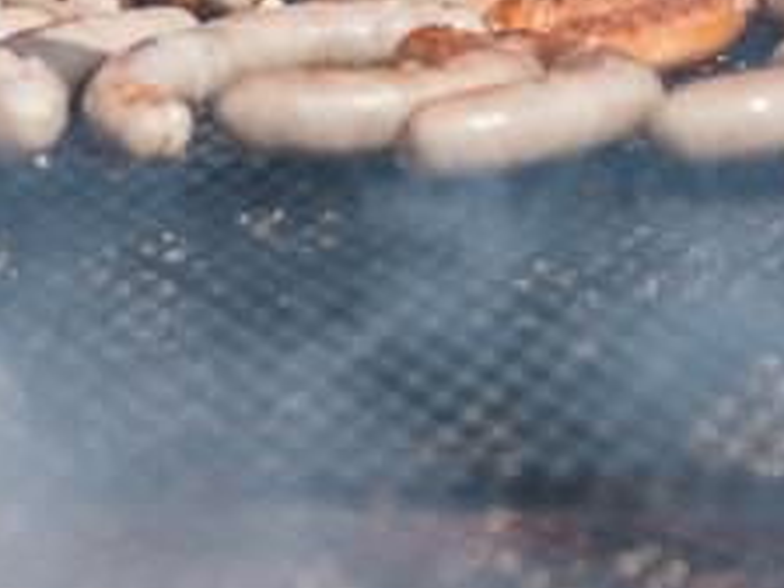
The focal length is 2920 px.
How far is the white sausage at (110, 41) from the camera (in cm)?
223.6
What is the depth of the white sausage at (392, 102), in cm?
210.5
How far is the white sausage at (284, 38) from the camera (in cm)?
220.1
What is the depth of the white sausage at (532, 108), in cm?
206.6
